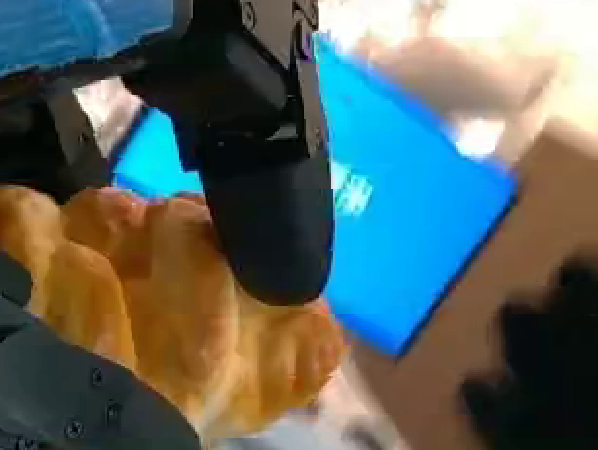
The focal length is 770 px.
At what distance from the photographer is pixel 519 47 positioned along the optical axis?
203.50 inches

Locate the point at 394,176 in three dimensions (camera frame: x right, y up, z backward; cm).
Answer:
(14.9, 7.7, -126.6)

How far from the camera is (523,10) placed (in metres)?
5.087

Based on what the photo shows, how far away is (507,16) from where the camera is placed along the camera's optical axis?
511.2 cm

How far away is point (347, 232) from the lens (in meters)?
1.260

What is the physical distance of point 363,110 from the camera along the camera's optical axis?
4.076 feet

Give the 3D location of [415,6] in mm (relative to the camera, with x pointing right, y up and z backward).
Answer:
(707, 1350, -4935)

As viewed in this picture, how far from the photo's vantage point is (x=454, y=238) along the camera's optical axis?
1.297 m

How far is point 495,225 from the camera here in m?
1.314

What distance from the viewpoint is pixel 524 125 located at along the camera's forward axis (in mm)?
5318

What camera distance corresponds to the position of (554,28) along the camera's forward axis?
502.9cm
